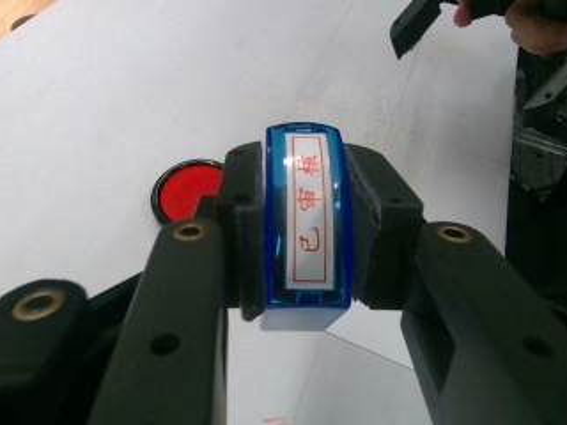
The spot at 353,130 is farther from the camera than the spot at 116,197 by 62 millimetres.
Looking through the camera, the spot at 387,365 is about 237 millimetres away.
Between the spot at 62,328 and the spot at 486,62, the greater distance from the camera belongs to the spot at 486,62.
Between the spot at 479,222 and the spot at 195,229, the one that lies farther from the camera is the spot at 479,222.
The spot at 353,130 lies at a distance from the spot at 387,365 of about 201 millimetres.
